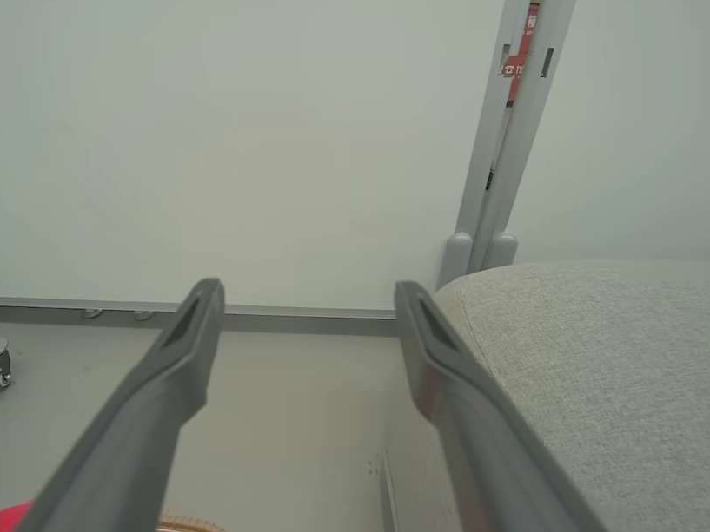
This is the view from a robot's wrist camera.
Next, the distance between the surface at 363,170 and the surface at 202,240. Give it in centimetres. 27.8
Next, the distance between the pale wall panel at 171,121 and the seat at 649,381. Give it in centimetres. 59.8
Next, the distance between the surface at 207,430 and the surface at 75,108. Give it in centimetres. 49.2
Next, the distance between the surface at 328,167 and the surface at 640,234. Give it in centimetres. 49.2
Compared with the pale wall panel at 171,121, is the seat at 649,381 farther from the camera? no
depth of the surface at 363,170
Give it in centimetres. 64.0
